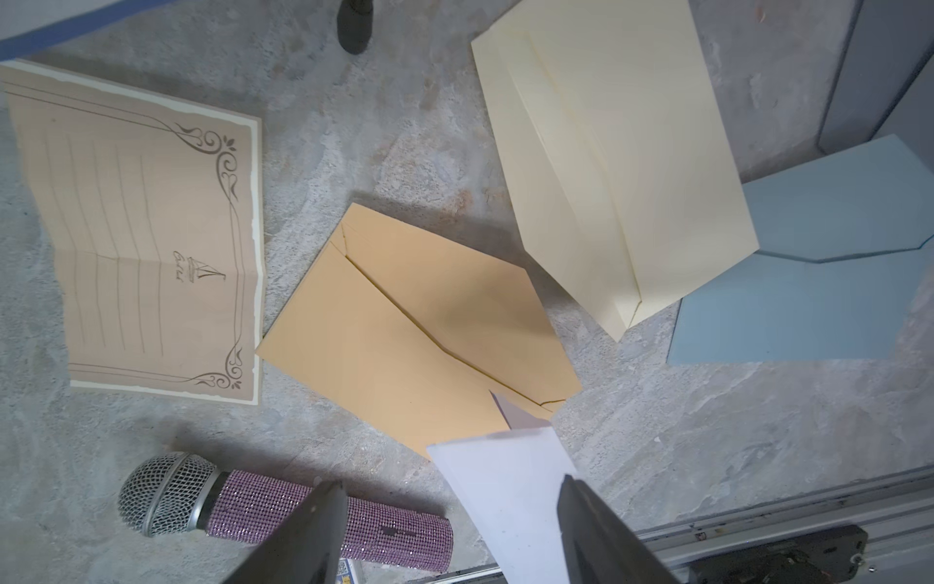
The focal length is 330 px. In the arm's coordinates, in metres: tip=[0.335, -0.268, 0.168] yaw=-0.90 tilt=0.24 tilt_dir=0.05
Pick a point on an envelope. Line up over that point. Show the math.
Envelope: pixel (410, 329)
Where the gripper would land: (425, 321)
Gap right in the picture ≈ -0.012 m
Gap up in the picture ≈ -0.005 m
Picture right, in the arm's axes = (cos(yaw), sin(yaw)) = (cos(-0.90), sin(-0.90)) = (0.622, -0.783)
Picture up, in the arm's axes = (-sin(yaw), cos(yaw)) = (0.783, 0.622)
Move = gap right × picture right + gap up × picture up = -0.012 × (0.622, -0.783) + (-0.005) × (0.783, 0.622) = (-0.011, 0.006) m
Goal = tip + move = (0.335, -0.268) + (-0.011, 0.006) = (0.324, -0.262) m
Distance to move = √((-0.011)² + 0.006²) = 0.013 m
Lined up before the move (within 0.02 m)? 0.013 < 0.02, so yes
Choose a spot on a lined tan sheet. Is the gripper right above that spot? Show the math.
Lined tan sheet: pixel (141, 169)
Where the gripper would land: (425, 321)
Gap right in the picture ≈ -0.162 m
Gap up in the picture ≈ 0.098 m
Picture right, in the arm's axes = (cos(yaw), sin(yaw)) = (cos(-0.90), sin(-0.90)) = (0.622, -0.783)
Picture up, in the arm's axes = (-sin(yaw), cos(yaw)) = (0.783, 0.622)
Move = gap right × picture right + gap up × picture up = -0.162 × (0.622, -0.783) + 0.098 × (0.783, 0.622) = (-0.024, 0.188) m
Goal = tip + move = (0.335, -0.268) + (-0.024, 0.188) = (0.311, -0.080) m
Distance to move = √((-0.024)² + 0.188²) = 0.190 m
Lined up (within 0.02 m)? 0.190 ≥ 0.02, so no
